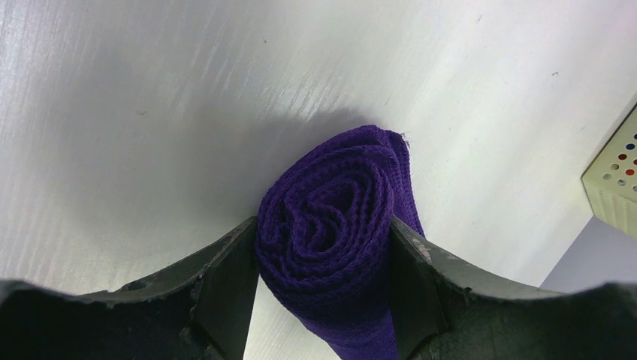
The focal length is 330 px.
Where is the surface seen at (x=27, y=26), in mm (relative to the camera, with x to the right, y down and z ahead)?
(-72, -38, 79)

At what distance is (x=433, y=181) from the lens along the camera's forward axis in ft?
0.72

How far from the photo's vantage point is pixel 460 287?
0.07 m

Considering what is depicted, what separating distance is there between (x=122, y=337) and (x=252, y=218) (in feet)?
0.28

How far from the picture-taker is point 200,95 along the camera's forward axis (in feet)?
0.36

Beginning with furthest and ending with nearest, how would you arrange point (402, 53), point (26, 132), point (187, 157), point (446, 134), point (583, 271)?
point (583, 271), point (446, 134), point (402, 53), point (187, 157), point (26, 132)

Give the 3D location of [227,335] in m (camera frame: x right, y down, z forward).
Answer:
(-0.029, 0.047, 0.097)

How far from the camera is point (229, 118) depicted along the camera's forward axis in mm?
118

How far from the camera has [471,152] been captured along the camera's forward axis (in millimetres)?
230

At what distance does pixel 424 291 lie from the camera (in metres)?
0.08

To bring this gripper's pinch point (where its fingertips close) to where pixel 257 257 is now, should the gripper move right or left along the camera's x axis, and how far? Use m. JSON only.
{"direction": "left", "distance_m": 0.024}

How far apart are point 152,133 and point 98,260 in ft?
0.17

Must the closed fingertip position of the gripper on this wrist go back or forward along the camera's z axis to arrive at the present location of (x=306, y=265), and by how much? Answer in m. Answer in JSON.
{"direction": "back", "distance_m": 0.030}

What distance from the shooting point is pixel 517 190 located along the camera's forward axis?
1.042 feet

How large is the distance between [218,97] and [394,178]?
7.9 cm

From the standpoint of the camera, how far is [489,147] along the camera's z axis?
9.50 inches

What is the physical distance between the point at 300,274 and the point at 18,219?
8.8cm

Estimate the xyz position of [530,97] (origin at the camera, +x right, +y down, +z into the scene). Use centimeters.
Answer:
(15.5, -6.3, 24.1)

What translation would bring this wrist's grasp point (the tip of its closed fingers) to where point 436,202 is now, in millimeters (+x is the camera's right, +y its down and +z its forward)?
(83, -3, 86)

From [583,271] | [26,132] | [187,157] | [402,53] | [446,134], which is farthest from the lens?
[583,271]

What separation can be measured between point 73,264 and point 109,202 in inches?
1.03

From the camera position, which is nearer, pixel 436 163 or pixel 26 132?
pixel 26 132

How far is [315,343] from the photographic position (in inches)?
9.24

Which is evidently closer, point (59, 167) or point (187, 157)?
point (59, 167)

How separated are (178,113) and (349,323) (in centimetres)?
9.7

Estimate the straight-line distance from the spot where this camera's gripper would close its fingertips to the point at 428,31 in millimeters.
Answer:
103

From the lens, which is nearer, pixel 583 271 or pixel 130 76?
pixel 130 76
